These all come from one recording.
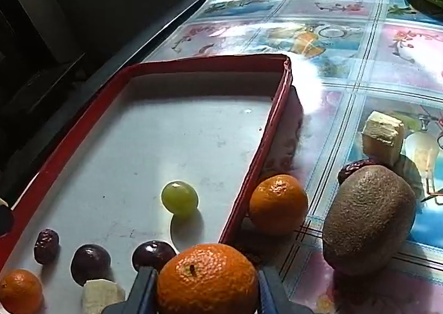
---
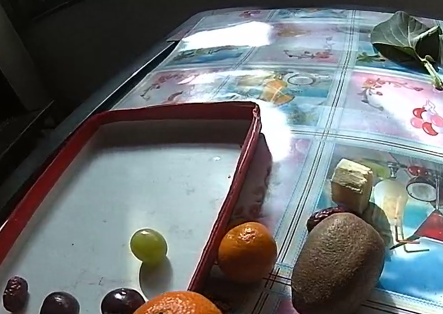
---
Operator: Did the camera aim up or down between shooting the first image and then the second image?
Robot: up
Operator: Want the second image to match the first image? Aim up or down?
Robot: down
